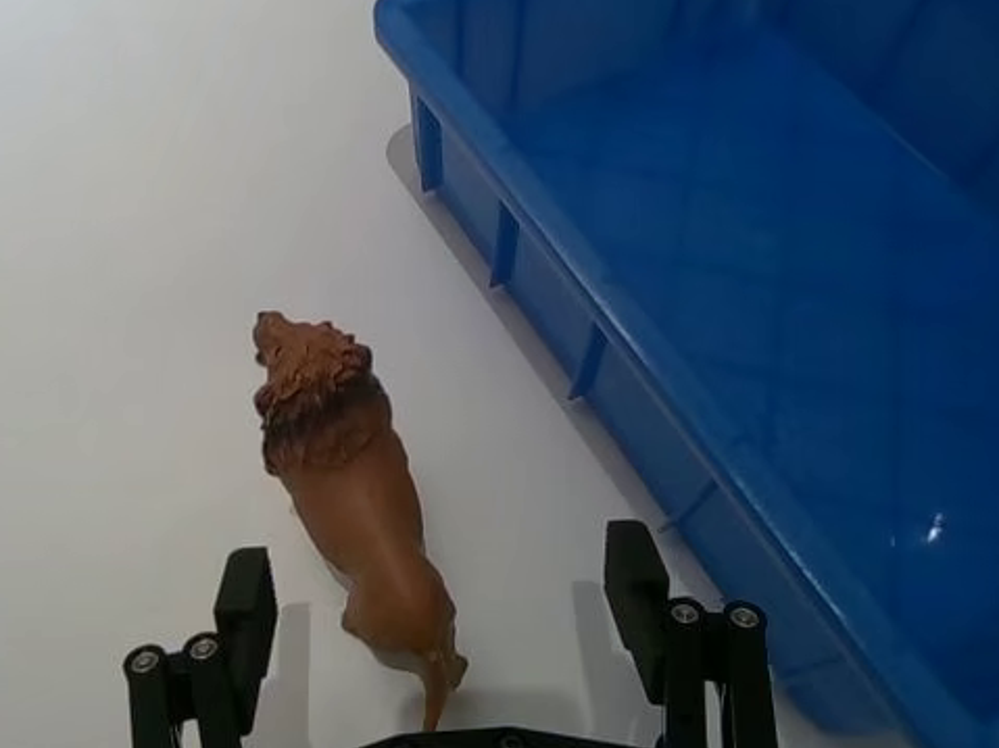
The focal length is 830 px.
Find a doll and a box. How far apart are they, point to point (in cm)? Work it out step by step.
Doll: at (351, 509), depth: about 18.5 cm
Box: at (743, 259), depth: about 27.0 cm
Offset in the image plane: about 13.6 cm
Depth offset = 27.0 - 18.5 = 8.5 cm
Straight-line distance = sqrt(offset in the image plane^2 + depth offset^2) = sqrt(13.6^2 + 8.5^2) = 16.0 cm
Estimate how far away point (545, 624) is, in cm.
21.8
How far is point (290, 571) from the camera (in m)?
0.225
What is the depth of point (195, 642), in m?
0.158
